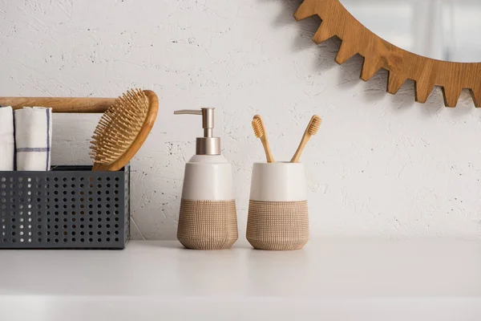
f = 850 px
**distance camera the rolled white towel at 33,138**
~1.080 m.

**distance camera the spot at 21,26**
~1.214 m.

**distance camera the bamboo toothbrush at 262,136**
~1.127 m.

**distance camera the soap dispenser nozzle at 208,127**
~1.102 m.

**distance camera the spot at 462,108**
~1.238 m.

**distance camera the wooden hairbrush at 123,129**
~1.053 m.

